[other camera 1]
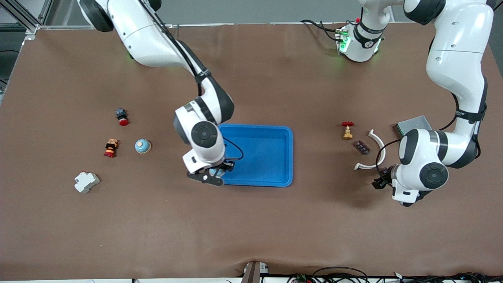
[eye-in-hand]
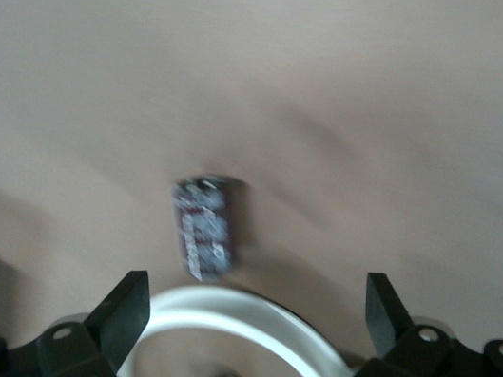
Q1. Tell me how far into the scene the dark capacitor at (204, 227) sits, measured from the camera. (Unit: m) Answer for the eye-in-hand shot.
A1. 0.183

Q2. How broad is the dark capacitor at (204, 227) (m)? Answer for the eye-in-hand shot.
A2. 0.027

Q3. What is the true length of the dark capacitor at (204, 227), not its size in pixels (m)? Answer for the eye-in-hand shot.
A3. 0.052

